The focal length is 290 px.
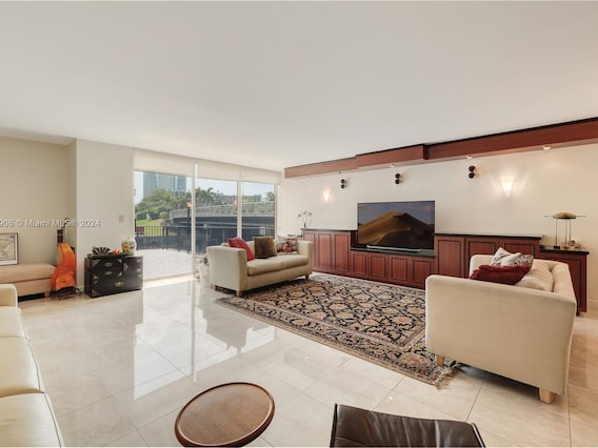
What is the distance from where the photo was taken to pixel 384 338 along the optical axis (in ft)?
9.36

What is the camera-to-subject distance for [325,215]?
267 inches

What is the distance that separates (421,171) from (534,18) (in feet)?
12.0

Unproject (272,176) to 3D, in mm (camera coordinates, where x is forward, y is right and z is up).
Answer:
(7539, -701, 1254)

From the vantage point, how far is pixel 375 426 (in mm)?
1191

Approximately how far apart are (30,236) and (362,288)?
540 cm

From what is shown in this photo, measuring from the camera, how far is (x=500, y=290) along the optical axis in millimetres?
1996

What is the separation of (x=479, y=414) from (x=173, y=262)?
554 cm

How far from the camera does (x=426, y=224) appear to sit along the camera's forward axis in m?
5.03

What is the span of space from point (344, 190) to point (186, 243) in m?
3.57

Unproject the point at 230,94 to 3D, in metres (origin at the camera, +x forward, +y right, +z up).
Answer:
(2.86, -0.68, 1.29)

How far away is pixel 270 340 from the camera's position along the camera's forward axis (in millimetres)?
2853

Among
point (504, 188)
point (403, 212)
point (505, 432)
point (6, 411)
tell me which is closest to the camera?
point (6, 411)

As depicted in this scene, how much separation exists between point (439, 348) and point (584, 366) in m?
1.25

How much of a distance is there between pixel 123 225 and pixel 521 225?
6438 millimetres

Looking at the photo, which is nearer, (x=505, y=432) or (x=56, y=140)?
(x=505, y=432)

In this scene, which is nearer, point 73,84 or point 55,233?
point 73,84

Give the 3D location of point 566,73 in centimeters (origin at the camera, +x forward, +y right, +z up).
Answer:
(242, 227, 128)

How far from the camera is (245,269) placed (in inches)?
172

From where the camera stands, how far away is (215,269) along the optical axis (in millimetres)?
4734

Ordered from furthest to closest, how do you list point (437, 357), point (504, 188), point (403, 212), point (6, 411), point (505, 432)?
point (403, 212)
point (504, 188)
point (437, 357)
point (505, 432)
point (6, 411)

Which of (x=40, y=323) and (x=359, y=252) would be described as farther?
(x=359, y=252)

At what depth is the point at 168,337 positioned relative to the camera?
2.93 m
